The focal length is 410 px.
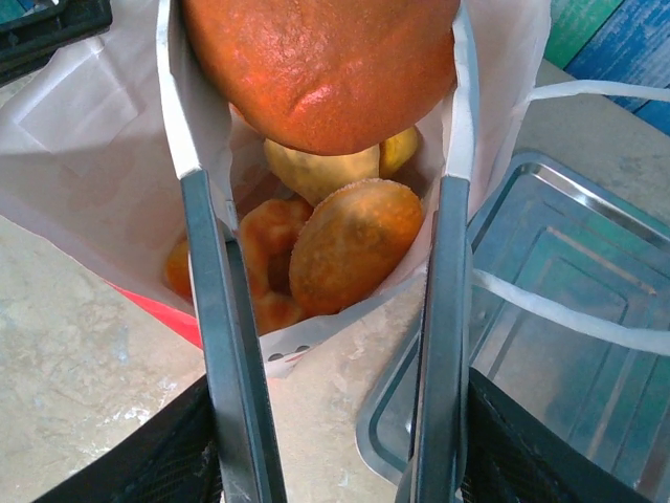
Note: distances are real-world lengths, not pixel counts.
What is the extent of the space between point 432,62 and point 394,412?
317 mm

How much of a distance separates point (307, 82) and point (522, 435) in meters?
0.094

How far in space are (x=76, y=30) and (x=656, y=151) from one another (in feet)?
1.780

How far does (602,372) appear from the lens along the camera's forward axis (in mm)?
381

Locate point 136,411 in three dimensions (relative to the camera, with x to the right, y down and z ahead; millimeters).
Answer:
(-171, 139, 350)

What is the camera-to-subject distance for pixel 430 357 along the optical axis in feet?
0.272

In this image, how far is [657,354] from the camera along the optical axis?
38.7 cm

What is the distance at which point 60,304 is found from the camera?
37.0 centimetres

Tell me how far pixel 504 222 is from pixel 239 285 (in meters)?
0.377

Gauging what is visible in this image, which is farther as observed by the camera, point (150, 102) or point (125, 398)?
point (125, 398)

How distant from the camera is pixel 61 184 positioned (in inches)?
6.77

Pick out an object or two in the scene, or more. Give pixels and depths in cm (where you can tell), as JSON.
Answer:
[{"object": "ring donut", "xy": [270, 262]}, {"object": "large round orange toy bun", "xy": [314, 63], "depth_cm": 10.6}, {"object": "yellowish roll", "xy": [319, 168]}, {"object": "flat round sugared bun", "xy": [351, 246]}]

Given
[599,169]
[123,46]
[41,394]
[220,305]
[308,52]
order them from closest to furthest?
1. [220,305]
2. [308,52]
3. [123,46]
4. [41,394]
5. [599,169]

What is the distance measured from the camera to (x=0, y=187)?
6.19 inches

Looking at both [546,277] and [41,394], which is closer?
[41,394]

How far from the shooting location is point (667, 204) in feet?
1.416

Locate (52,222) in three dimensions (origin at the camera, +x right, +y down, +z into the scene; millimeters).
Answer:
(-117, -11, 168)

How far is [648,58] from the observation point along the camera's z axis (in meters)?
0.424
